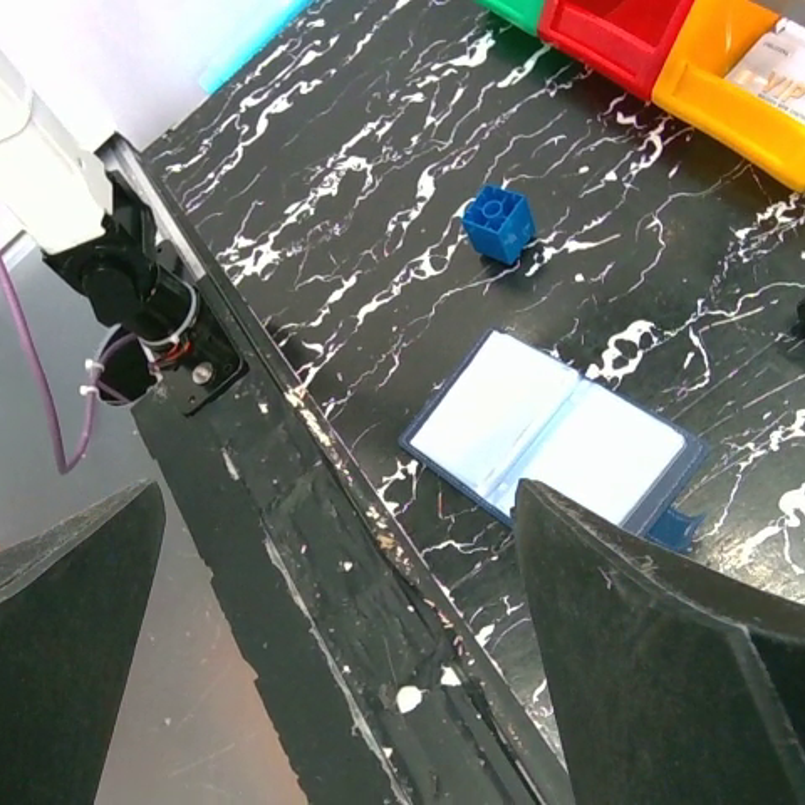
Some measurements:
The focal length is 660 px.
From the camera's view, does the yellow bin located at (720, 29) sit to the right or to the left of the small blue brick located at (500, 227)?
right
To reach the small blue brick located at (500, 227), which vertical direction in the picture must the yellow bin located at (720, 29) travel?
down
